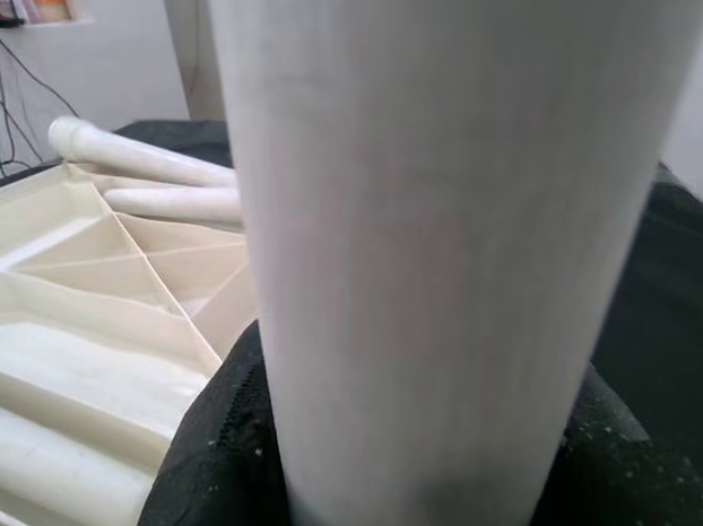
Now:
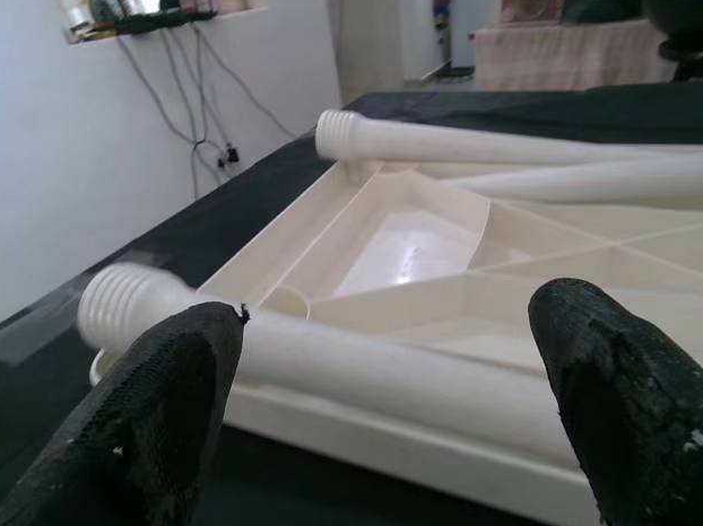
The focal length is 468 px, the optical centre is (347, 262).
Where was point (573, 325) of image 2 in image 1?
on the gripper
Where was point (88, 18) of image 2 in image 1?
out of view
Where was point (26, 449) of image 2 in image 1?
out of view
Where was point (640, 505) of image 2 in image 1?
on the gripper
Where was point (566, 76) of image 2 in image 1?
hidden
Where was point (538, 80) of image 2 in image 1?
hidden
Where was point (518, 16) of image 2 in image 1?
hidden
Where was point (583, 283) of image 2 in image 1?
on the gripper
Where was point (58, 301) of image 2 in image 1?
out of view
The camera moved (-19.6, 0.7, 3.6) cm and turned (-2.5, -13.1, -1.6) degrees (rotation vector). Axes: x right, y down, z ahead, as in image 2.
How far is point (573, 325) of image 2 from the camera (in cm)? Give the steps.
In image 1: it moves with the camera, so can't triangulate
Depth ≈ 8.2 cm
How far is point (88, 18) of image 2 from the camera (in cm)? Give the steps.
In image 1: out of view, so can't triangulate
Depth ≈ 131.9 cm
